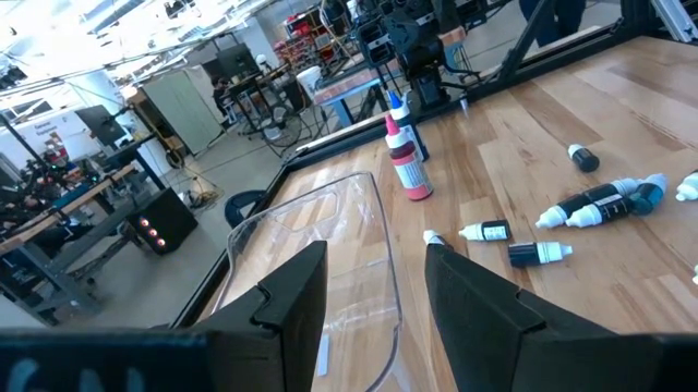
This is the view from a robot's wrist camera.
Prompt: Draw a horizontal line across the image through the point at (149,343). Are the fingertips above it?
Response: Yes.

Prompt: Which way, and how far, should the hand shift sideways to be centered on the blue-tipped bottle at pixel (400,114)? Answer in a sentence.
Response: Seen from the wrist camera, the blue-tipped bottle at pixel (400,114) is offset from the fingertips by 0.057 metres right.

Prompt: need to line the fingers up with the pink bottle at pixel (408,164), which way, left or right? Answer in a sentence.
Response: The pink bottle at pixel (408,164) is positioned to the gripper's right.

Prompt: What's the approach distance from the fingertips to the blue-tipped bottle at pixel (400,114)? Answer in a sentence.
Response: Measured along the approach axis, the fingertips are short of the blue-tipped bottle at pixel (400,114) by 0.406 metres.

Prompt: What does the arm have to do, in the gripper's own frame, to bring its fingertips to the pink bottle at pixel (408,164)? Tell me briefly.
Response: Shift 0.064 metres right, 0.062 metres down and 0.363 metres forward.

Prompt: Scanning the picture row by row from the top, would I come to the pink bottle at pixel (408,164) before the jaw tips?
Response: Yes.

